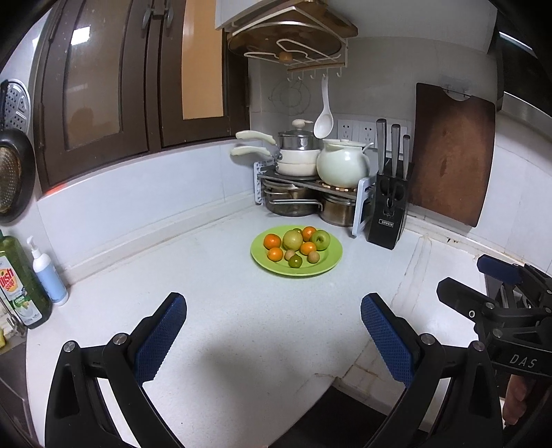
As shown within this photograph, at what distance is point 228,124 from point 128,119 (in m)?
0.364

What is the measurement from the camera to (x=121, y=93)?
1.263 ft

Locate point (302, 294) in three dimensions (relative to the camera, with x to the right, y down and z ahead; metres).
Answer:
(0.056, 0.116, 0.397)

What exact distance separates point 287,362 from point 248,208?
23.66 inches

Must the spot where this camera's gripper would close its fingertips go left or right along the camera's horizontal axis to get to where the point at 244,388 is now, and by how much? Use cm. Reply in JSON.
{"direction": "left", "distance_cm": 4.0}

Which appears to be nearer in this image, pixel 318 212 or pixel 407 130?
pixel 407 130

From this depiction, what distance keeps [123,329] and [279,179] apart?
0.596m

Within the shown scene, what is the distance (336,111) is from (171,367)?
0.849 meters

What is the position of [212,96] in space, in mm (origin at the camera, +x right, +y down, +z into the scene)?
(-216, -482, 610)

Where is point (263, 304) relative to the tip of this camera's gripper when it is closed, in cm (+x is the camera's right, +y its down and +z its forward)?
(-1.9, 9.5, 24.3)

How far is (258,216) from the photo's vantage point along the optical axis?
715 mm

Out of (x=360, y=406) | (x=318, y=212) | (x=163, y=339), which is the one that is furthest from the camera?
(x=318, y=212)

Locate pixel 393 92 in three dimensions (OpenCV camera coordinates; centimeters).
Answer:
(37.7, -44.6, 48.0)

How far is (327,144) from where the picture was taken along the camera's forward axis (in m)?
0.524

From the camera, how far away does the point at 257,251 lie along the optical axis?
0.502 m

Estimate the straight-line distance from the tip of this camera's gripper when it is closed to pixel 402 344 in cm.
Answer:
8.4

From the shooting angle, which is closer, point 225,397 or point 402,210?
point 225,397

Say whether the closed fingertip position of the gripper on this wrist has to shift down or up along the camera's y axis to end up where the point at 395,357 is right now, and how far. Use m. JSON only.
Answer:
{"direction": "down", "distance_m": 0.017}

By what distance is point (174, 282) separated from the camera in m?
0.424

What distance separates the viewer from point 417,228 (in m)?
0.594

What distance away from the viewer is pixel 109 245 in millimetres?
459

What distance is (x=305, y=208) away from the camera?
70.1 centimetres

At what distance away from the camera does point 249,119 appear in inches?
29.25

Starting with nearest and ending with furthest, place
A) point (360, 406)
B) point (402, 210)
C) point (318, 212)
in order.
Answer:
point (360, 406) → point (402, 210) → point (318, 212)

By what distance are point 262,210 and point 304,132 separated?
0.314 m

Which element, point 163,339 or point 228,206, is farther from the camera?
point 228,206

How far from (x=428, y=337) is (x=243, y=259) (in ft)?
1.511
